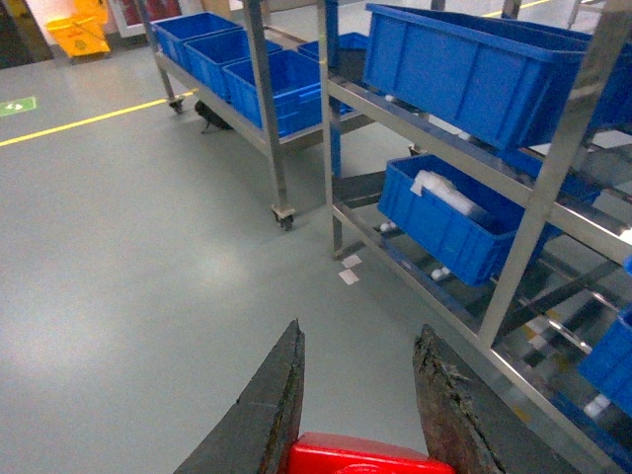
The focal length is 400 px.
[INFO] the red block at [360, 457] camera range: 76 millimeters.
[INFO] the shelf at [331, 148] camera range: 1174 millimeters.
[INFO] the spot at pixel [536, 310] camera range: 1008 millimeters.
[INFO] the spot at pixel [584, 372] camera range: 843 millimeters.
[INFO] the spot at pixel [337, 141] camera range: 1172 millimeters.
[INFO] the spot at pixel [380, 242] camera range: 1169 millimeters.
